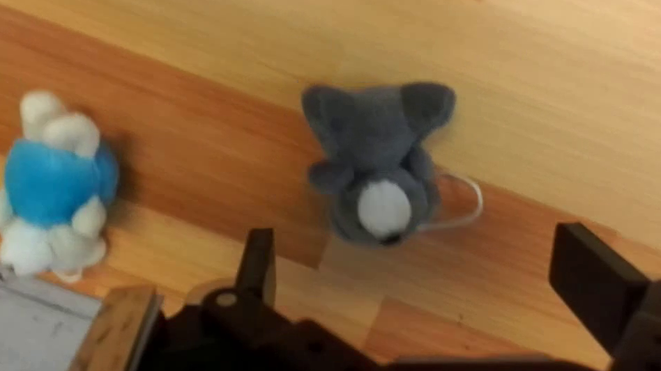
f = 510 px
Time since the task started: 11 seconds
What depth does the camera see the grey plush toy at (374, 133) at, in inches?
7.0 inches
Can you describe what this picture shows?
A grey plush toy and a blue-and-white plush toy lie on a wood-patterned surface, with dark gripper parts at the bottom and right edges.
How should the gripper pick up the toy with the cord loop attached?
Grip it gently around its soft body and keep the loop from snagging.
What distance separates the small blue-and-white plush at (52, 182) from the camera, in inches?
7.4 inches
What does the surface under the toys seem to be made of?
Wood or wood-look planks
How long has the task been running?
11 seconds
